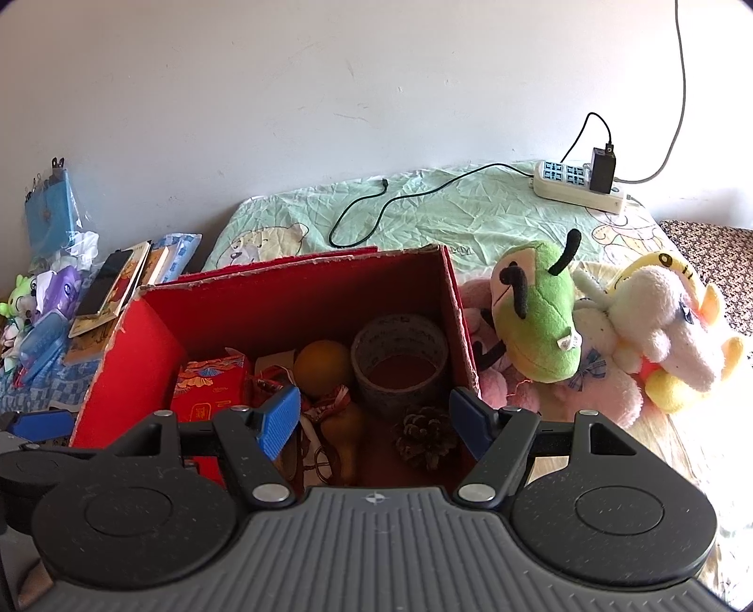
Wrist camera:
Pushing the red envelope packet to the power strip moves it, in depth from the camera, farther
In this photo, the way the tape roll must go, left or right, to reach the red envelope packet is left.
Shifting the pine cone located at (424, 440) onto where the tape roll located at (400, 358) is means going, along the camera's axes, 0.010 m to the left, 0.043 m up and 0.085 m forward.
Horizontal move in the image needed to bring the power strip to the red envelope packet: left.
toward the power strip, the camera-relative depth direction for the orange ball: farther
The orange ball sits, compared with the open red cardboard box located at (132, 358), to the right in the photo.
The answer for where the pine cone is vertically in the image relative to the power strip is down.
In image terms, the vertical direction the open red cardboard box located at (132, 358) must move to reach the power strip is up.
